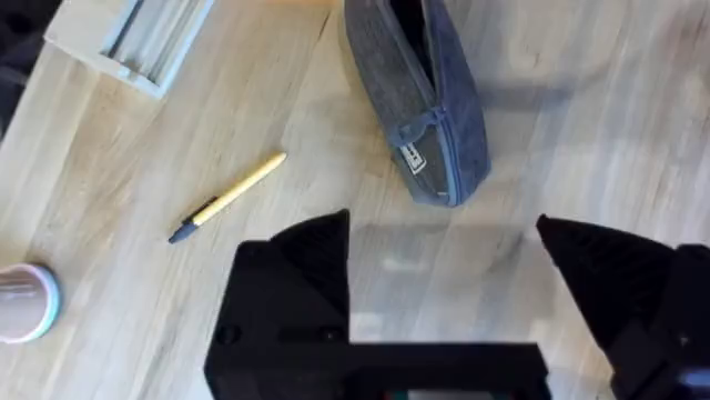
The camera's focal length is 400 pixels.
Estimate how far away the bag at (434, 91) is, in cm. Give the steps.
Physical size ≈ 8.4 cm
Edges: (375, 111), (473, 79)
Size in the image = √((473 − 375)² + (111 − 79)²) = 103 px
Depth = focal length × physical size ÷ size in the image = 400 × 8.4 ÷ 103 = 32.6 cm
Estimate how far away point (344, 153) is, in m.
0.400
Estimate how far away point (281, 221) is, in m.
0.400
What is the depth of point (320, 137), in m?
0.406
